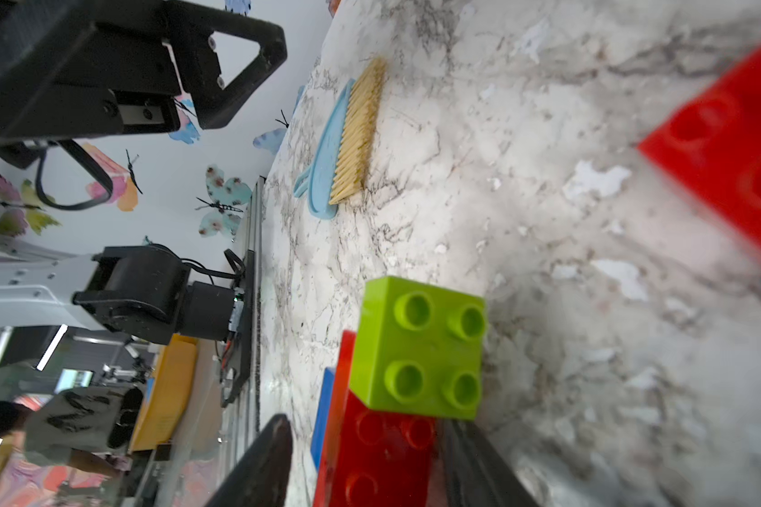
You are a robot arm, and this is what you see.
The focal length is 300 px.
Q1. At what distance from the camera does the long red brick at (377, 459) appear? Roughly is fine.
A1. 3 inches

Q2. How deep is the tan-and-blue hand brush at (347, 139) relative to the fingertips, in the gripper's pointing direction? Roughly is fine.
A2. 8 inches

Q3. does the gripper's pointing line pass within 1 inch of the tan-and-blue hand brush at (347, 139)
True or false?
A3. false

